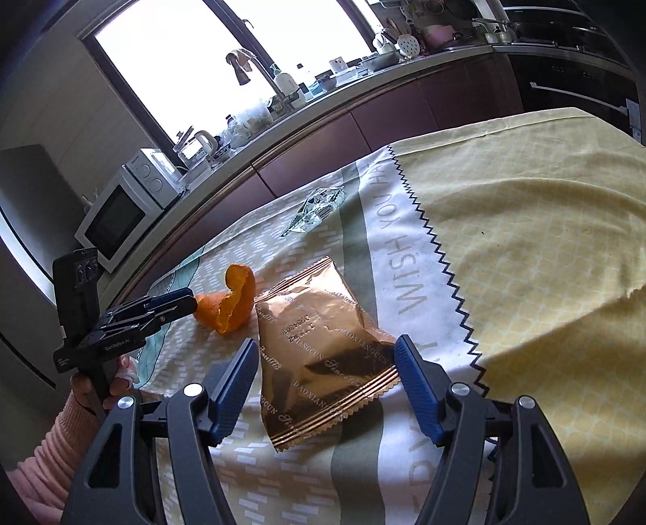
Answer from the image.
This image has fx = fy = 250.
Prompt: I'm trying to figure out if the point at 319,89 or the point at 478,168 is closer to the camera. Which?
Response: the point at 478,168

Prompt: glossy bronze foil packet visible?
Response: yes

